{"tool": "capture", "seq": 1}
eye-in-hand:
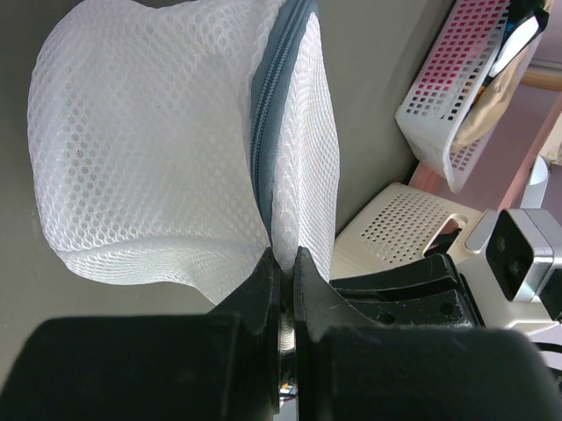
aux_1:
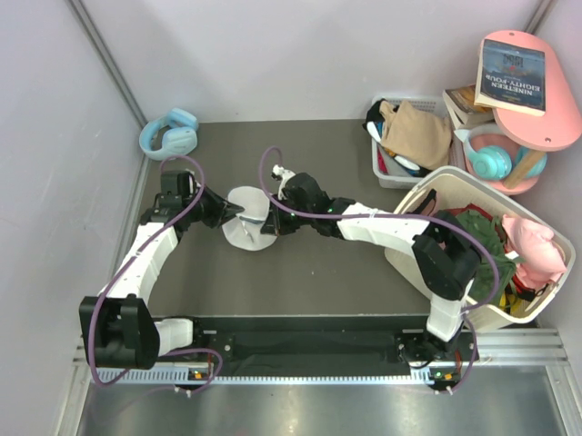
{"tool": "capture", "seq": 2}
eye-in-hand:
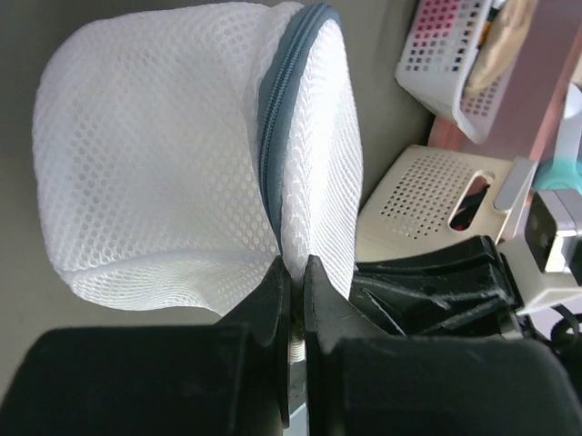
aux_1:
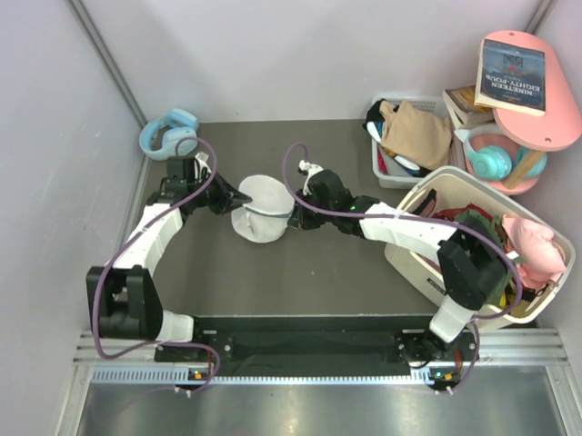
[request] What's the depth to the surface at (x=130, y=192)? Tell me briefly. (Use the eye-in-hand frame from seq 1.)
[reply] 0.162 m from the camera.
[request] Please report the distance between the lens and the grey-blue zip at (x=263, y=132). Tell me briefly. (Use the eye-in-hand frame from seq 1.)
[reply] That's 0.124 m.
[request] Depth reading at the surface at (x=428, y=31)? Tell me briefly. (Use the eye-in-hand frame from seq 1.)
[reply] About 0.511 m from the camera.
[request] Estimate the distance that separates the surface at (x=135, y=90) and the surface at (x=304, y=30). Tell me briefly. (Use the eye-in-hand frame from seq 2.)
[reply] approx 0.072 m
